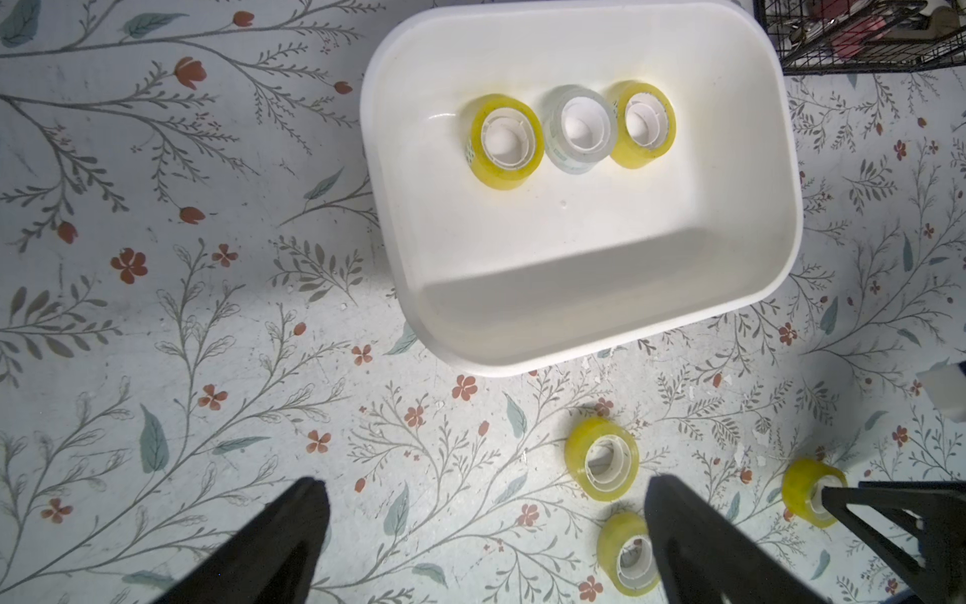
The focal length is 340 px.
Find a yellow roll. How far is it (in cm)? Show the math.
Pixel: (645, 111)
Opposite edges: (640, 82), (645, 164)
Size in the image = sqrt((645 - 640)^2 + (164 - 82)^2) = 82 px
True size ≈ 5.3 cm
Distance from the camera = focal length * true size / size in the image = 340 * 5.3 / 82 = 22.0 cm
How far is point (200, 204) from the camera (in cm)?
19.1
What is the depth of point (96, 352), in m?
0.180
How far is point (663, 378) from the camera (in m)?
0.260
